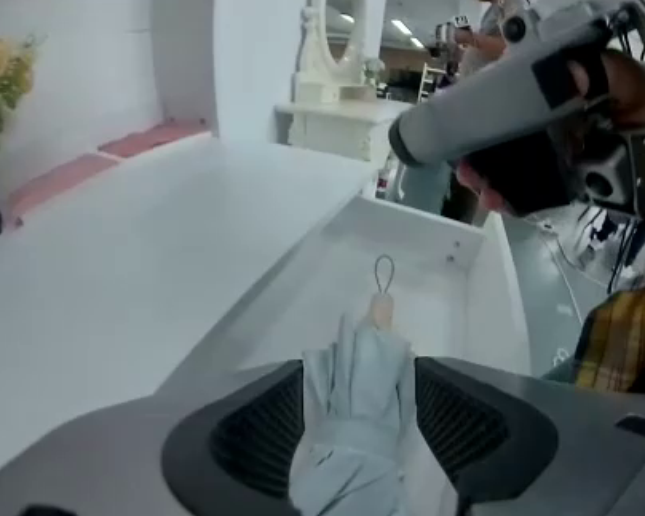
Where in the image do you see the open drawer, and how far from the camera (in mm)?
[510,293], 185 mm

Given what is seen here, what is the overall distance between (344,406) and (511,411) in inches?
6.07

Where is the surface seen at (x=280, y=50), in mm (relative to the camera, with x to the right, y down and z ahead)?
(-196, -819, 780)

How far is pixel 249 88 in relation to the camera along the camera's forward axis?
0.753 meters

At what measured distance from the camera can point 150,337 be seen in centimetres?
13.3

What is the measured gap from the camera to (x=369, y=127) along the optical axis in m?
0.801

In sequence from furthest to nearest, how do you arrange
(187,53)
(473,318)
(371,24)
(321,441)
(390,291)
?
(371,24)
(187,53)
(390,291)
(473,318)
(321,441)

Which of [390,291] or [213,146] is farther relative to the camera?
[213,146]

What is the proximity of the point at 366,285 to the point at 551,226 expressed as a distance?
2.842 meters

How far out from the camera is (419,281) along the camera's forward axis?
0.345 m

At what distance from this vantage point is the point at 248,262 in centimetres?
18.8

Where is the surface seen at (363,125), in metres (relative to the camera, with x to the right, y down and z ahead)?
(0.140, -0.491, 0.810)

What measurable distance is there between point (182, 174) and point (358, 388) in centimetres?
34.7

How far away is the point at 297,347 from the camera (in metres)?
0.274

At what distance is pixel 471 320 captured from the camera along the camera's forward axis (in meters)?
0.268

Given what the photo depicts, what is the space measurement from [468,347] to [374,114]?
0.925m

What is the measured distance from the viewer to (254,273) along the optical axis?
179 millimetres
